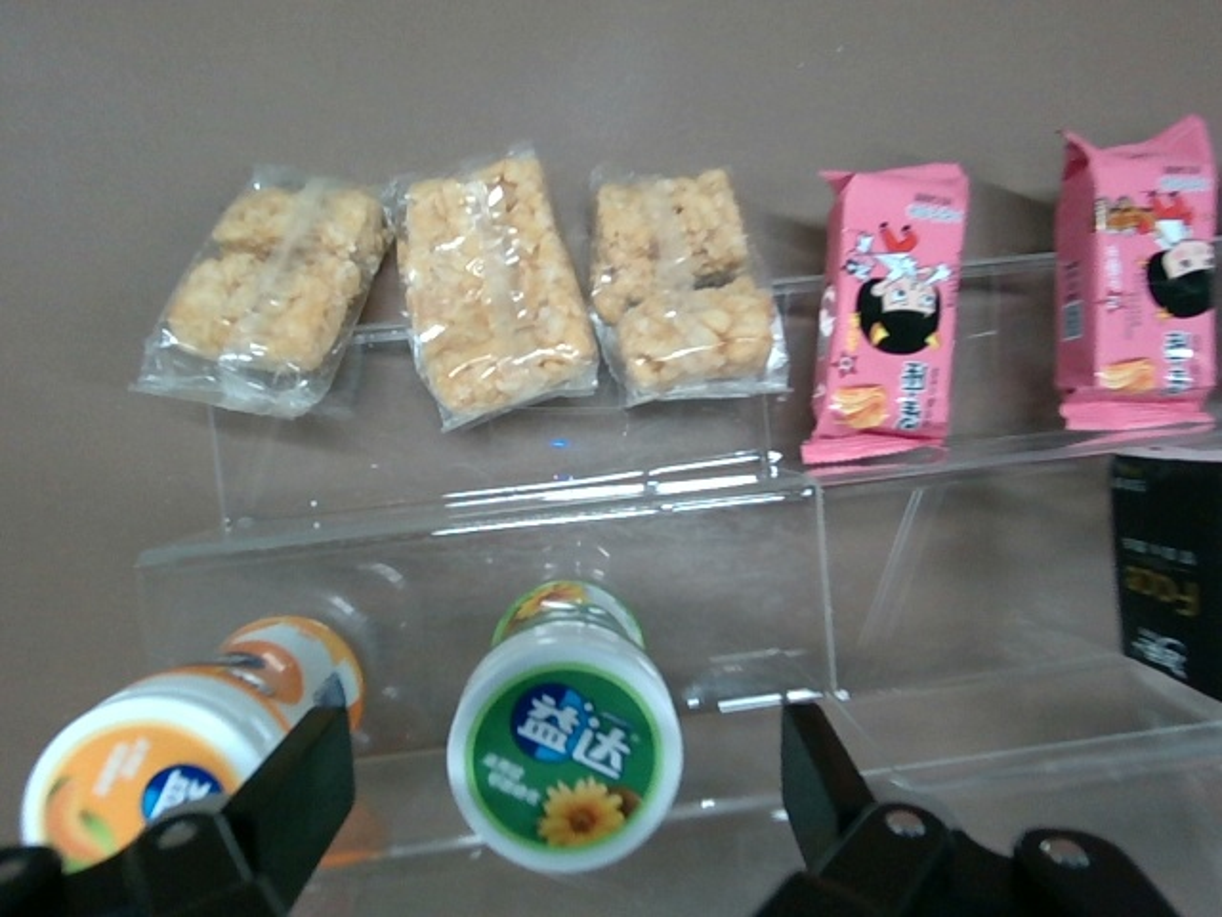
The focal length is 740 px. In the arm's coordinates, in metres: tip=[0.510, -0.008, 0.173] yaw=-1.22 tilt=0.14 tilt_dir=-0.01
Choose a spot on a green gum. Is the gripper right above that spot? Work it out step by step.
Green gum: pixel (568, 746)
Going straight down, the gripper lands at: (574, 691)
Error right in the image ≈ -0.001 m
Error up in the image ≈ -0.012 m
Image right, in the arm's axes = (cos(yaw), sin(yaw)) = (cos(-1.22), sin(-1.22)) = (0.344, -0.939)
Image up, in the arm's axes = (-sin(yaw), cos(yaw)) = (0.939, 0.344)
Move = error right × image right + error up × image up = -0.001 × (0.344, -0.939) + (-0.012) × (0.939, 0.344) = (-0.012, -0.003) m
New position = tip + move = (0.510, -0.008) + (-0.012, -0.003) = (0.498, -0.011) m
Length of the move = √((-0.012)² + (-0.003)²) = 0.012 m
Lined up (within 0.02 m)? 0.012 < 0.02, so yes
